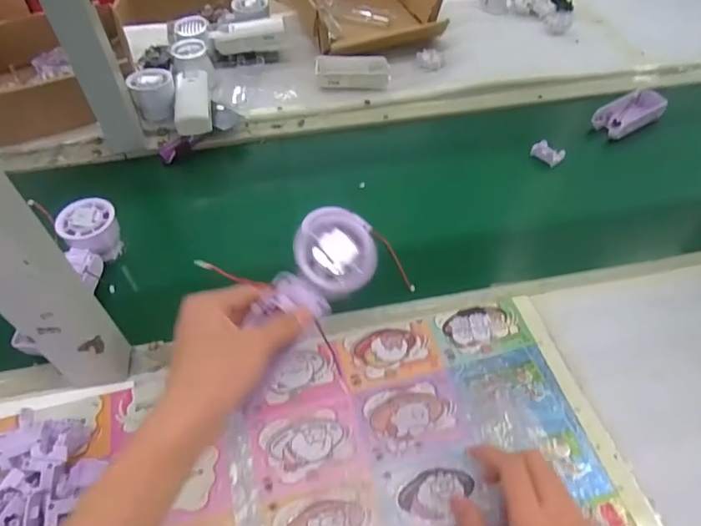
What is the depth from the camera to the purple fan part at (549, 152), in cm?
66.4
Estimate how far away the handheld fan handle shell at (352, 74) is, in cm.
74.2
